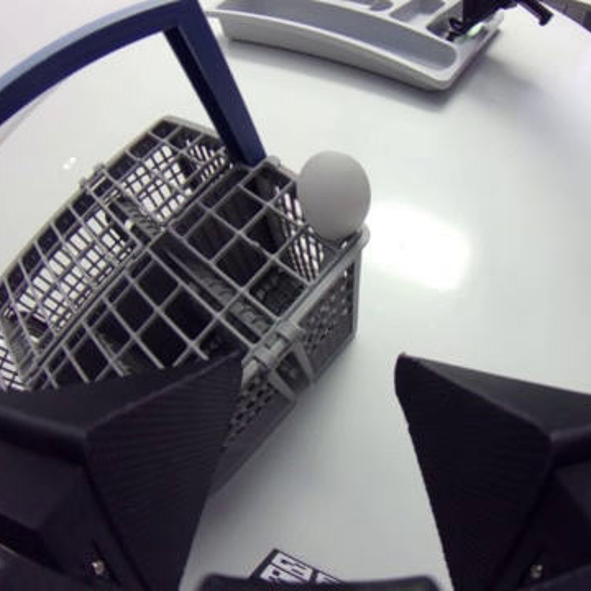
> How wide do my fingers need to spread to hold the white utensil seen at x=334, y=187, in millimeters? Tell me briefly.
The width of the white utensil seen at x=334, y=187 is 26 mm.
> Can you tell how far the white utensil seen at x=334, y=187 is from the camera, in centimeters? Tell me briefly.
From the viewpoint of this photo, the white utensil seen at x=334, y=187 is 12.8 cm away.
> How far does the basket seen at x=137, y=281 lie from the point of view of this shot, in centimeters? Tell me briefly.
The basket seen at x=137, y=281 lies at roughly 14.8 cm from the camera.
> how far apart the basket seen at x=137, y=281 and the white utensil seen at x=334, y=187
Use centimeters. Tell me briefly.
Straight-line distance, the basket seen at x=137, y=281 to the white utensil seen at x=334, y=187: 9.3 cm.
